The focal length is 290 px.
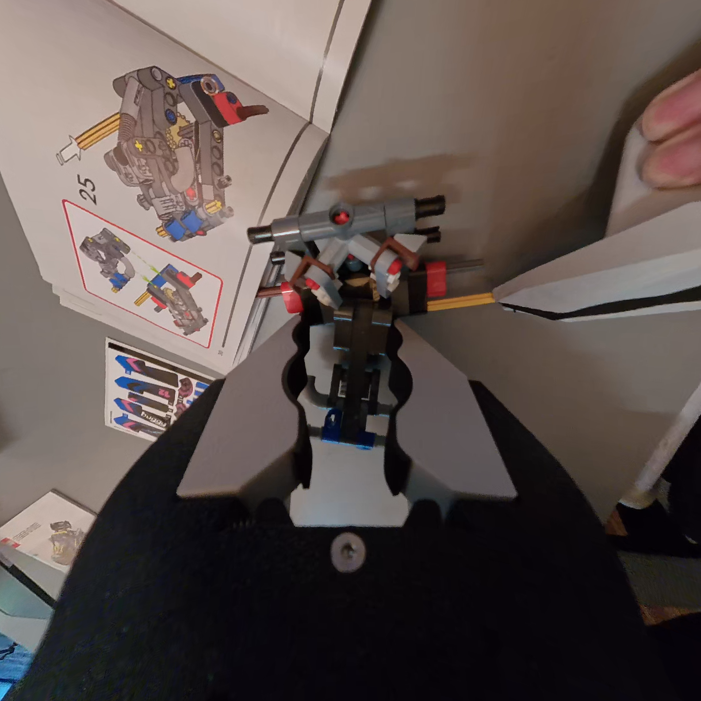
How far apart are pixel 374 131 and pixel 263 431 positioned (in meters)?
0.117

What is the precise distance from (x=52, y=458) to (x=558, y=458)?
37.5 centimetres

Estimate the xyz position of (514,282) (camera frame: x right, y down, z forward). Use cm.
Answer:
(6.5, -2.7, 11.7)

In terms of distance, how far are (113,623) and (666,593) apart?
1.687 feet

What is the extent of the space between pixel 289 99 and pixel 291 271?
7.0cm

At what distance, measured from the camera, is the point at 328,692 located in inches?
1.45

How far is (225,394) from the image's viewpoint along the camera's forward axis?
0.088m

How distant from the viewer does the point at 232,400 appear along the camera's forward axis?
0.086 m

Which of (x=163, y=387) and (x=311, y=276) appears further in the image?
(x=163, y=387)

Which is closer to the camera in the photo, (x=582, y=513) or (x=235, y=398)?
(x=582, y=513)

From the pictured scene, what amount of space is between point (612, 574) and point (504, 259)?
11.8cm

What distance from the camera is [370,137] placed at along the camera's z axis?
0.379 feet

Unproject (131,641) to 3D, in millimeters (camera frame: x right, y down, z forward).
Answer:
(-30, 40, 41)

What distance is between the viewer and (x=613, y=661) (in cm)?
4.0

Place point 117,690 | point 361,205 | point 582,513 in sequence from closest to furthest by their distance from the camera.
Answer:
point 117,690
point 582,513
point 361,205

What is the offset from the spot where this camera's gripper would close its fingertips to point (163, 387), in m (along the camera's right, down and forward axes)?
(-0.120, 0.038, 0.036)

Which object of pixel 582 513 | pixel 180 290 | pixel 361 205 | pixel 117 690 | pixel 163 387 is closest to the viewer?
pixel 117 690

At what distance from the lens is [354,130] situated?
115mm

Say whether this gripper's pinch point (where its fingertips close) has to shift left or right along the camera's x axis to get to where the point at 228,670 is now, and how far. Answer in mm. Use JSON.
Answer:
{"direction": "left", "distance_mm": 16}

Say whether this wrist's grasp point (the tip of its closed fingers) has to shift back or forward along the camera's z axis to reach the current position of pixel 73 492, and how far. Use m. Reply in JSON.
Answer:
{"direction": "forward", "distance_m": 0.103}

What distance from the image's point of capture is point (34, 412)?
20.9 centimetres

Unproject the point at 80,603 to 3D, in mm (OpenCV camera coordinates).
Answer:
(-43, 41, 47)

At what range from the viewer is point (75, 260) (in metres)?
0.139

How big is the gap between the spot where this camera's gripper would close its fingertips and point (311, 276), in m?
0.066

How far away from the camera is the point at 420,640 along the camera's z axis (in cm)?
4.1

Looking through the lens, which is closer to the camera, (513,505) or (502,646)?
(502,646)
